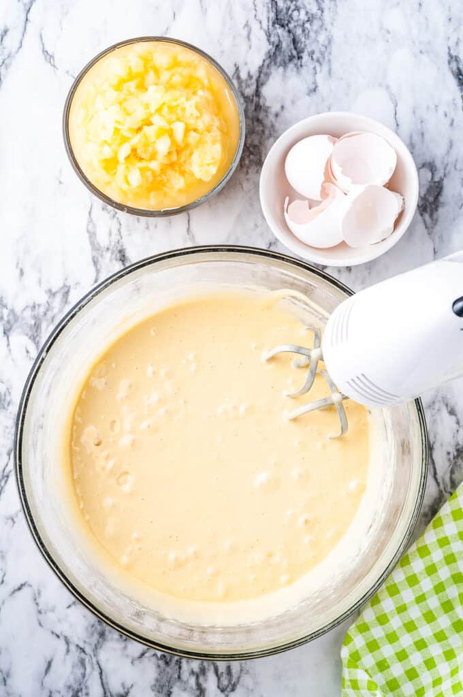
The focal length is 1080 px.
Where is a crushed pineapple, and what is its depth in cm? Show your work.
Pixel: (154, 124)
Opposite edges: (79, 86), (229, 165)
Apparent size = sqrt((229 - 79)**2 + (165 - 86)**2) = 170 px
Real size ~ 10.9 cm
Distance = focal length * real size / apparent size = 1080 * 10.9 / 170 = 69.2 cm
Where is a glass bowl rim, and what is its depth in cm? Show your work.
Pixel: (24, 495)
Opposite edges: (103, 281), (292, 646)
Apparent size = sqrt((292 - 103)**2 + (646 - 281)**2) = 411 px
Real size ~ 25.9 cm
Distance = focal length * real size / apparent size = 1080 * 25.9 / 411 = 68.1 cm
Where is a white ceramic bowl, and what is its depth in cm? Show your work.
Pixel: (283, 188)
Opposite edges: (261, 186), (417, 186)
Apparent size = 417 - 261 = 156 px
Real size ~ 10.3 cm
Distance = focal length * real size / apparent size = 1080 * 10.3 / 156 = 71.3 cm
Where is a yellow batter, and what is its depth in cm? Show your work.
Pixel: (212, 454)
Opposite edges: (153, 316), (270, 589)
Apparent size = sqrt((270 - 153)**2 + (589 - 316)**2) = 297 px
Real size ~ 19.5 cm
Distance = focal length * real size / apparent size = 1080 * 19.5 / 297 = 70.9 cm
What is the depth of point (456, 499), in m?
0.72
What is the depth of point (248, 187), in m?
0.74
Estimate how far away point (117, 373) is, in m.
0.71
